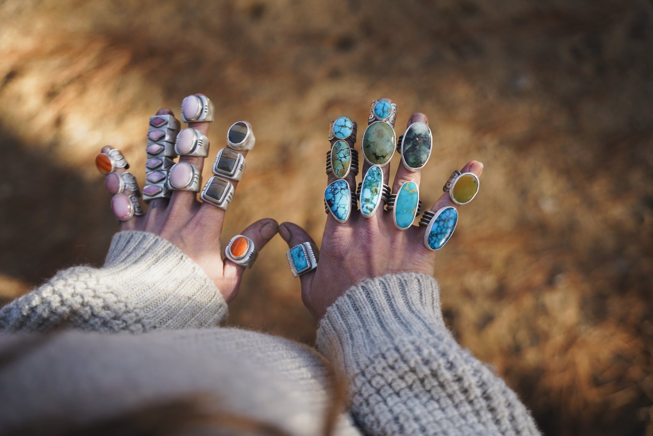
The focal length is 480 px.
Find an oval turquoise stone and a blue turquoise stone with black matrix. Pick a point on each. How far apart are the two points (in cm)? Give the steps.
Oval turquoise stone: at (371, 190), depth ≈ 36.7 cm
Blue turquoise stone with black matrix: at (406, 205), depth ≈ 36.6 cm
Offset in the image plane ≈ 2.9 cm
Depth offset = 36.7 − 36.6 = 0.1 cm
Straight-line distance = √(offset in the image plane² + depth offset²) = √(2.9² + 0.1²) = 2.9 cm
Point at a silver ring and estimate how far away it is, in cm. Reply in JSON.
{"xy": [415, 146], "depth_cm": 37.0}
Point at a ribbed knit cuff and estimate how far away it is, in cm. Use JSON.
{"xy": [378, 316], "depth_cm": 31.3}
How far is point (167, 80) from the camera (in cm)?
51.2
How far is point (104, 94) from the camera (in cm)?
51.2
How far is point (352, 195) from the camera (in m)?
0.376
